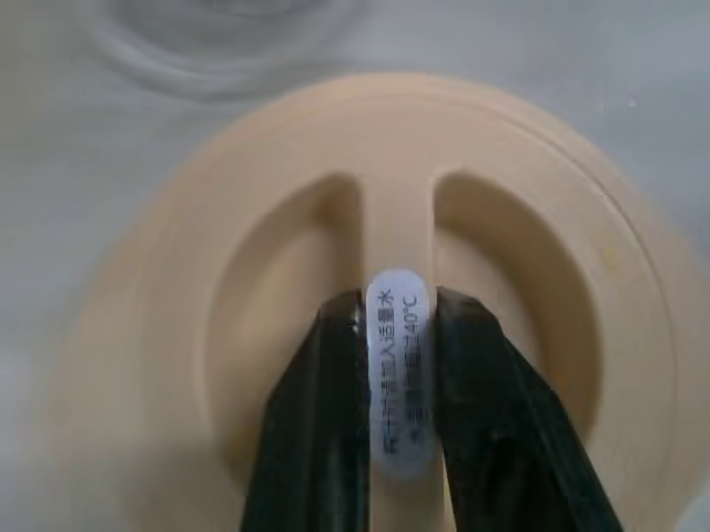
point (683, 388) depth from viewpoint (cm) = 9.4
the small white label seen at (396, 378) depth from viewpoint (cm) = 8.1
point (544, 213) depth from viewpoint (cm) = 10.1
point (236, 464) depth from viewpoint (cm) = 8.4
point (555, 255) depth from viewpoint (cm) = 10.1
